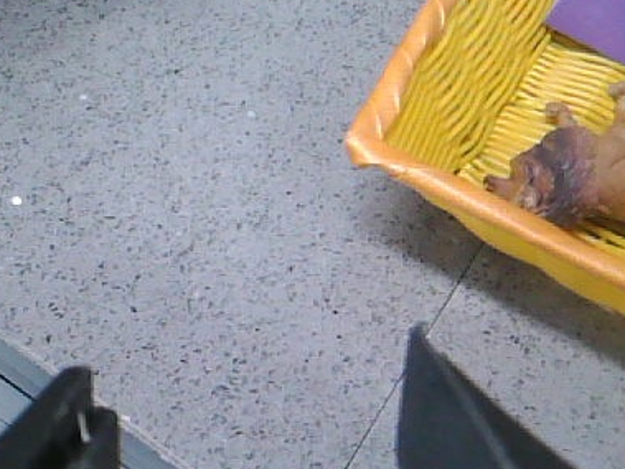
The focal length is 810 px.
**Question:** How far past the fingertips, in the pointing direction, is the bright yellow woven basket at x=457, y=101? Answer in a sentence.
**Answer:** Along the tool axis, the bright yellow woven basket at x=457, y=101 sits beyond the tool tip by 23.1 cm.

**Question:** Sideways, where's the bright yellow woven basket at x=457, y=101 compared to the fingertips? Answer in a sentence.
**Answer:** The arm's lateral step to align the jaws with the bright yellow woven basket at x=457, y=101 is 8.6 cm to the right.

